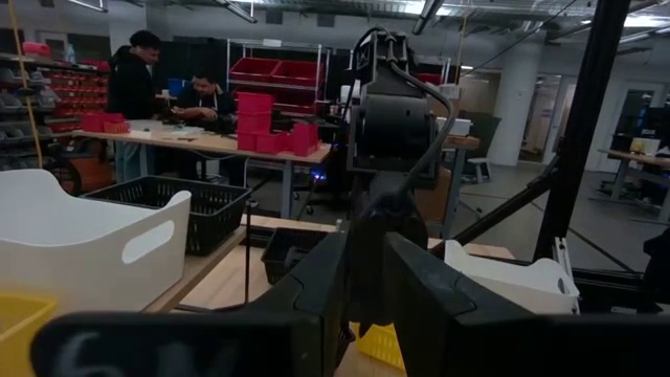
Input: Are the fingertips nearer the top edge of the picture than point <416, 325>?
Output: Yes.
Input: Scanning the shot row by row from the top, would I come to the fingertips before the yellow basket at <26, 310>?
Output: Yes.
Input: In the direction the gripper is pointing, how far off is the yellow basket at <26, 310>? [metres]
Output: 0.060 meters.
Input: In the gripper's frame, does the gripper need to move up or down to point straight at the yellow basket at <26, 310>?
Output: Down.
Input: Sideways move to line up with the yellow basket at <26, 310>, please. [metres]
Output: Left 0.188 meters.
